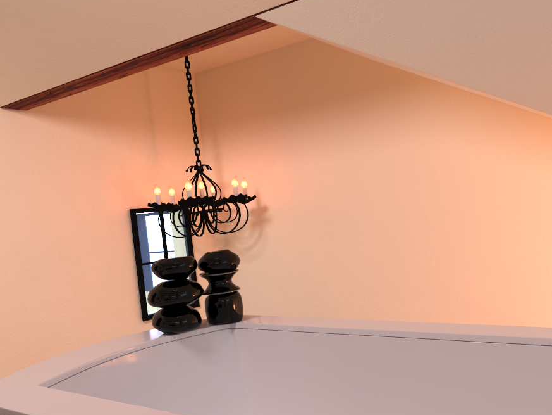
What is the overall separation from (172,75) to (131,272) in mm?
1277

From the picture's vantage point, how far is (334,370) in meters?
1.39

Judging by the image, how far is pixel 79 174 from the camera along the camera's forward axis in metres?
2.91

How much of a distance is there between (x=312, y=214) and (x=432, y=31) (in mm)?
1774

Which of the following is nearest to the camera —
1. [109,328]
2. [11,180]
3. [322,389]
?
[322,389]

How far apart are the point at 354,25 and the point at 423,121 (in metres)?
1.30

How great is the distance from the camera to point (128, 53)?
6.66 feet

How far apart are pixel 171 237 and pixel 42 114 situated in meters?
1.02

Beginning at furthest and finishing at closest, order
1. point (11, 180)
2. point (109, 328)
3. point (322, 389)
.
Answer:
point (109, 328), point (11, 180), point (322, 389)

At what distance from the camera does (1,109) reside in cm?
261

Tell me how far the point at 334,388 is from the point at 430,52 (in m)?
0.95

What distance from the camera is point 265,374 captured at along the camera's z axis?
152 centimetres

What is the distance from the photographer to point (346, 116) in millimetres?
3062

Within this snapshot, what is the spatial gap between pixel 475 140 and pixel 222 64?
65.7 inches

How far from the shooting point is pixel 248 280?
3527 mm

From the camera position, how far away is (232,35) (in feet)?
6.22

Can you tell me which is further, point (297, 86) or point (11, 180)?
point (297, 86)

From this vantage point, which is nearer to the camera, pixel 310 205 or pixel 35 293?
pixel 35 293

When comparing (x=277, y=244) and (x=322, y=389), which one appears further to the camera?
(x=277, y=244)

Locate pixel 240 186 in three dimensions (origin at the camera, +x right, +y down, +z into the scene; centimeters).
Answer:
(-22, -13, 351)

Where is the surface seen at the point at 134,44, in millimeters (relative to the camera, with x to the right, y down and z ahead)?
(-495, -570, 1976)

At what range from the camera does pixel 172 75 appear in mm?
3552

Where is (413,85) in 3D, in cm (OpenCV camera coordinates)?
(69, -61, 284)
